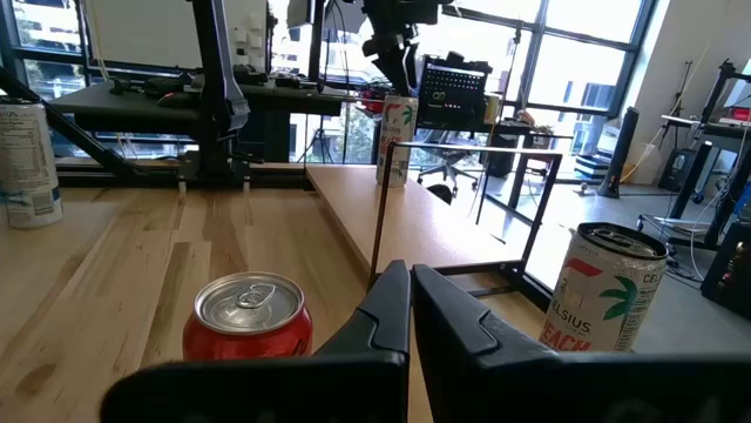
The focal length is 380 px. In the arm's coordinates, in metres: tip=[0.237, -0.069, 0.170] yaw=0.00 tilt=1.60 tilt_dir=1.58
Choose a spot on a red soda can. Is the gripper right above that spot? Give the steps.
Red soda can: at (249, 317)
Where the gripper would land: below the image
Error right in the image ≈ -0.068 m
Error up in the image ≈ 0.059 m
Image right, in the arm's axes = (cos(yaw), sin(yaw)) = (cos(0.00), sin(0.00)) = (1.000, 0.000)
Image up, in the arm's axes = (-sin(yaw), cos(yaw)) = (0.000, 1.000)
Move = error right × image right + error up × image up = -0.068 × (1.000, 0.000) + 0.059 × (0.000, 1.000) = (-0.068, 0.059) m
Goal = tip + move = (0.237, -0.069) + (-0.068, 0.059) = (0.169, -0.010) m
Length of the move = √((-0.068)² + 0.059²) = 0.090 m
Lined up (within 0.02 m)? 0.090 ≥ 0.02, so no
